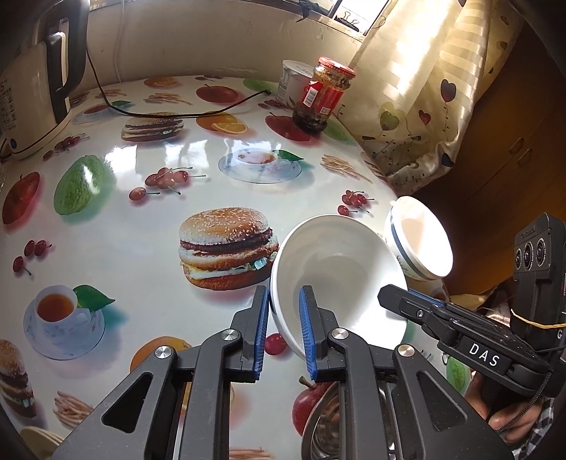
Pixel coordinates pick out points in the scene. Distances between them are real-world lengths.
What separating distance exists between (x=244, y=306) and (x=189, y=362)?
11.1 cm

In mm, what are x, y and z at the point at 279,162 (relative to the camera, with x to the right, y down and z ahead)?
(-2, -101, 279)

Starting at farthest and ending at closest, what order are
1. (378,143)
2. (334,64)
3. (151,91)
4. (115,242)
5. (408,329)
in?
(378,143), (151,91), (334,64), (408,329), (115,242)

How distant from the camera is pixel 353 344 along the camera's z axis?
71 millimetres

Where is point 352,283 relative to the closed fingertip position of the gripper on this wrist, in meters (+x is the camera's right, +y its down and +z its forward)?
(0.057, 0.002, 0.034)

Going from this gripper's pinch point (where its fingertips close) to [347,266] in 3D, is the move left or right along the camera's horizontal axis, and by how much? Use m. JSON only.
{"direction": "right", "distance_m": 0.052}

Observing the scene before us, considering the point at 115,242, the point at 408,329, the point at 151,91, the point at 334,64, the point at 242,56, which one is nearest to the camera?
the point at 115,242

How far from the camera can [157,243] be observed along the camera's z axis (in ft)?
0.562

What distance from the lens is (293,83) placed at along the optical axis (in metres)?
0.329

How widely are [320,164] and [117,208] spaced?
0.275 meters

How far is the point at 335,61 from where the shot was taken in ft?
0.845

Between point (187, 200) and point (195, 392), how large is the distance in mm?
190

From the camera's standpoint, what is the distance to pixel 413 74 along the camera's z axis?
0.313 m

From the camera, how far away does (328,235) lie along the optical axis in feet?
0.506

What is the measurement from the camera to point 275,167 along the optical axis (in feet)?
0.889

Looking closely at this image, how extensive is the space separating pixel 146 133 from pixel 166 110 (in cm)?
7.2

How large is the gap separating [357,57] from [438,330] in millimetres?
569

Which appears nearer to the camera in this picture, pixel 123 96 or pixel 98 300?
pixel 98 300

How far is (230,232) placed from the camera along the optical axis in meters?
0.204

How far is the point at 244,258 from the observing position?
195mm

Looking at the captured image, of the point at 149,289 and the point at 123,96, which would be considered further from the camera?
the point at 123,96

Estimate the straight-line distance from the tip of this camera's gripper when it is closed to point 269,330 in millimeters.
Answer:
60

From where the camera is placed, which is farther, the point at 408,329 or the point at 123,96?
the point at 123,96

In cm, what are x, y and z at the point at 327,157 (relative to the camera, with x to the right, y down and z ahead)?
(7.4, -12.8, 32.7)

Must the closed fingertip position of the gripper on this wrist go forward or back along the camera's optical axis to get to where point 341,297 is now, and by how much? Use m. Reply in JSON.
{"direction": "forward", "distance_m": 0.031}

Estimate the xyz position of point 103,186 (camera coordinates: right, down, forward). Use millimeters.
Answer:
(-193, -56, 173)

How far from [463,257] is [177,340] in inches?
42.23
